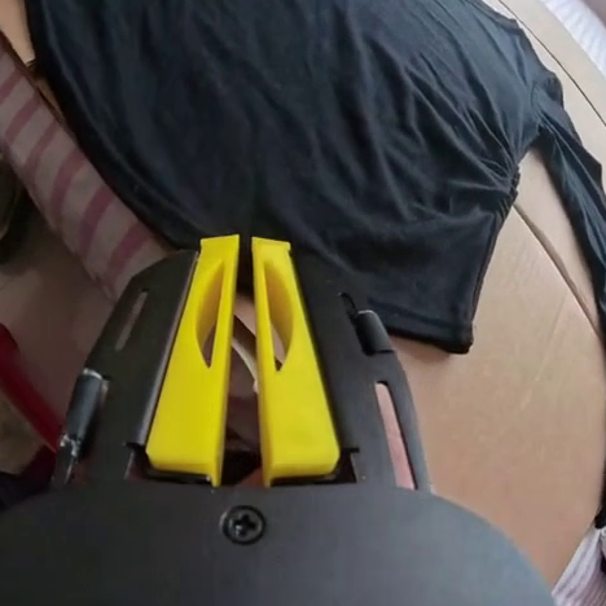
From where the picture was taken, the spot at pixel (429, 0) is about 54 cm away.
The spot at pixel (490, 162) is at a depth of 45 cm.
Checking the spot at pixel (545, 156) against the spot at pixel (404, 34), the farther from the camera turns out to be the spot at pixel (545, 156).
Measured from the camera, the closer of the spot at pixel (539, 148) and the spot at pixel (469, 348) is the spot at pixel (469, 348).
